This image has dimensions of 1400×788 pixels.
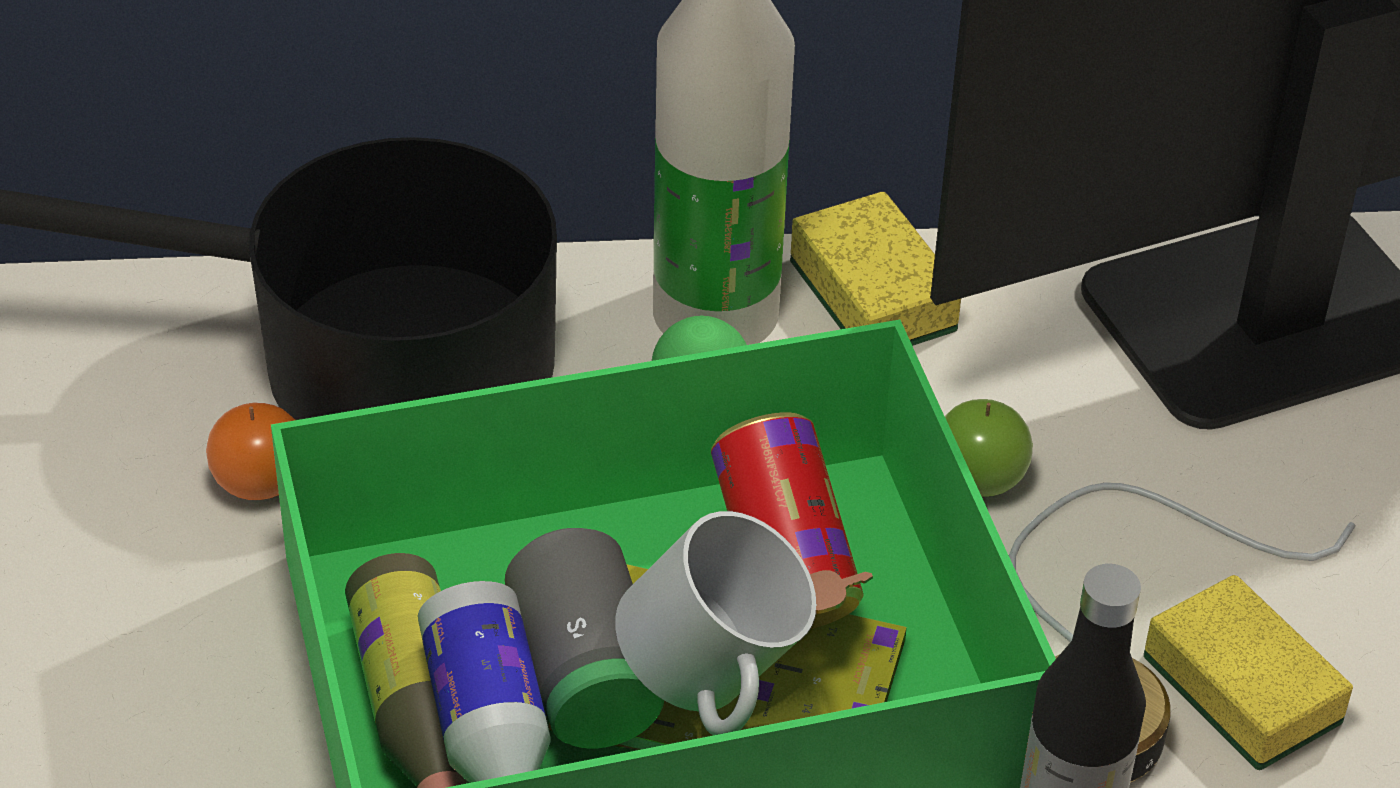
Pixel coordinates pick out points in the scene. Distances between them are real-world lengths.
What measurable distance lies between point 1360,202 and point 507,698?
112.2 cm

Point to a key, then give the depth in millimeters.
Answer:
[834,588], 1687 millimeters

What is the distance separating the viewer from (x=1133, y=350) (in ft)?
6.394

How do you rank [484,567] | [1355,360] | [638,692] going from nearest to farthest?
1. [638,692]
2. [484,567]
3. [1355,360]

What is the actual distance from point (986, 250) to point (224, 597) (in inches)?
20.83

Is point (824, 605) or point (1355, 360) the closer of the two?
point (824, 605)

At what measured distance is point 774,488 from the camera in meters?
1.720

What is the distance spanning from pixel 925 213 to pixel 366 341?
29.19 inches

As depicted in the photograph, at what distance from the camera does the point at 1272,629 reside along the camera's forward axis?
1737 millimetres

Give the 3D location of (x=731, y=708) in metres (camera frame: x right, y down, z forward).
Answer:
(0.019, 0.188, 1.708)

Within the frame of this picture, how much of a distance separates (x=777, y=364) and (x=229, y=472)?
1.162 feet

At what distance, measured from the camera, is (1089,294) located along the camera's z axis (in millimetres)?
1989

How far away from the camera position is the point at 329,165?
1.918 metres

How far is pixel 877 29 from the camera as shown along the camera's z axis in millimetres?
2261

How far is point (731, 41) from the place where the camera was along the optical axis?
1.780m

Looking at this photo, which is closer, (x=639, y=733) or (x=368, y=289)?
(x=639, y=733)

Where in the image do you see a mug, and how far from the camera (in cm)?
(739, 593), 168.8 cm

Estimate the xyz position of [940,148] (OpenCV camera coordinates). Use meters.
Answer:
(0.199, -0.203, 2.353)

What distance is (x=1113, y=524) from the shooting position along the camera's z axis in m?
1.846
